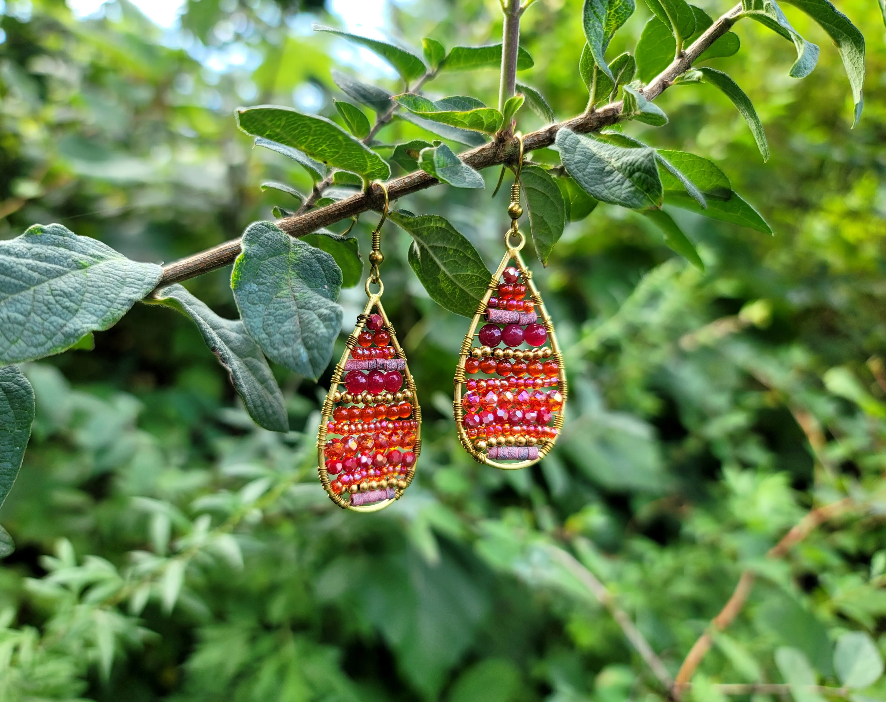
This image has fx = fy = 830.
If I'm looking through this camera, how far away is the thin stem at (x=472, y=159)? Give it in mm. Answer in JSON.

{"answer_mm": 168}

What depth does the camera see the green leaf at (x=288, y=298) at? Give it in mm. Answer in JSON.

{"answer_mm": 142}

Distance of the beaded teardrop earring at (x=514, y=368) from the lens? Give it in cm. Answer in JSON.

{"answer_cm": 18.8}

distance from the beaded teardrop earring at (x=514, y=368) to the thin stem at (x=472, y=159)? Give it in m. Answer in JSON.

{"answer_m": 0.049}

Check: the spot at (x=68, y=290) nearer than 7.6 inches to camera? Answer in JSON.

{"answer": true}

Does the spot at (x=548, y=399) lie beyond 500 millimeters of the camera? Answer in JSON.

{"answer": false}

